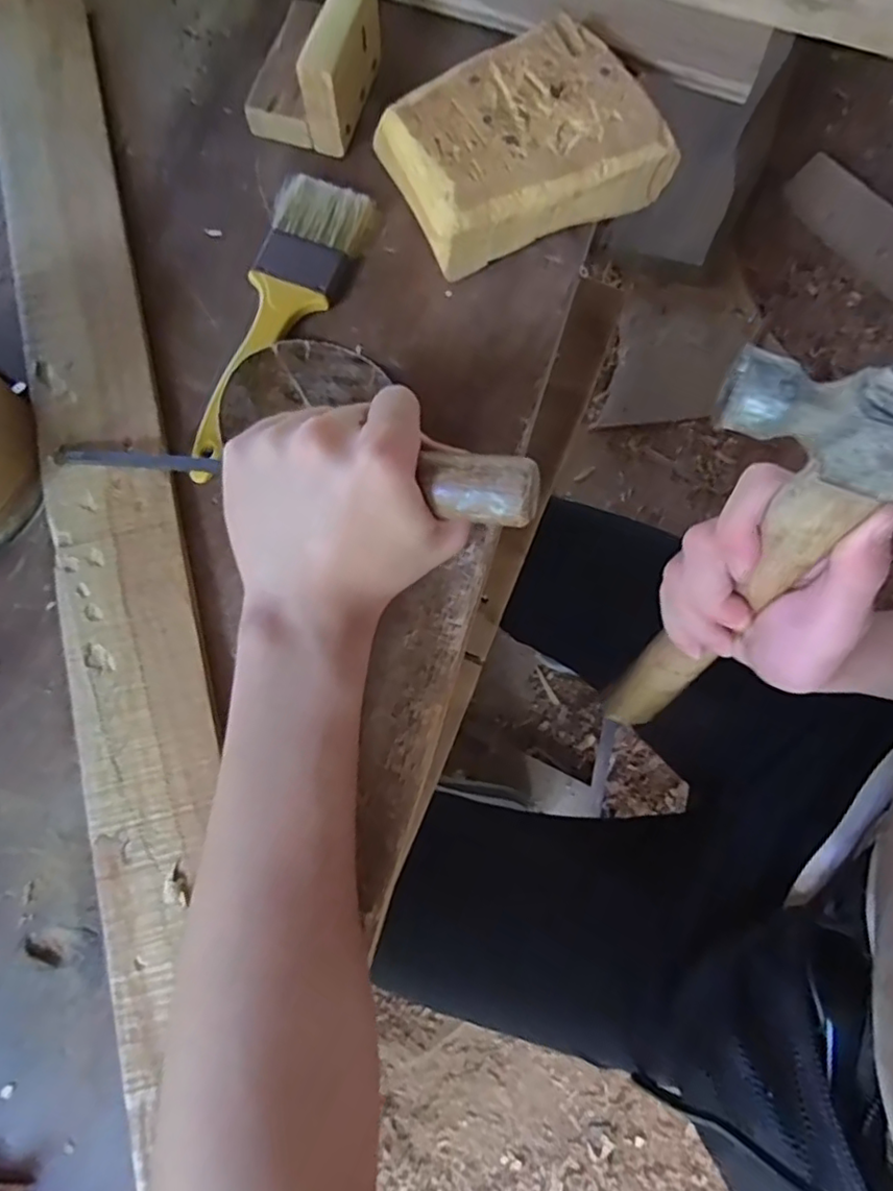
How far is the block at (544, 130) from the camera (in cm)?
33.8
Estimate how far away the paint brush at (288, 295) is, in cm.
33.2
